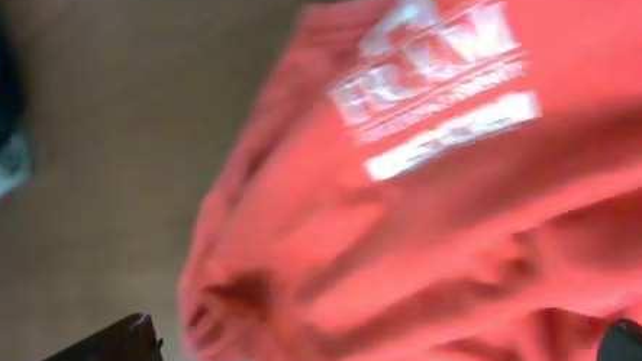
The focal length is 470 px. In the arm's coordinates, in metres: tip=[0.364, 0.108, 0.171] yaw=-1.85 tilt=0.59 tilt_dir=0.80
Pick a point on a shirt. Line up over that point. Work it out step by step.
Shirt: pixel (573, 170)
Where the gripper would land: (540, 199)
Error right in the image ≈ 0.013 m
Error up in the image ≈ 0.014 m
Image right, in the arm's axes = (cos(yaw), sin(yaw)) = (cos(-1.85), sin(-1.85)) = (-0.276, -0.961)
Image up, in the arm's axes = (-sin(yaw), cos(yaw)) = (0.961, -0.276)
Move = error right × image right + error up × image up = 0.013 × (-0.276, -0.961) + 0.014 × (0.961, -0.276) = (0.010, -0.016) m
New position = tip + move = (0.364, 0.108) + (0.010, -0.016) = (0.374, 0.092) m
Distance to move = √(0.010² + (-0.016)²) = 0.019 m
Lined up before moving (within 0.02 m)? 0.019 < 0.02, so yes
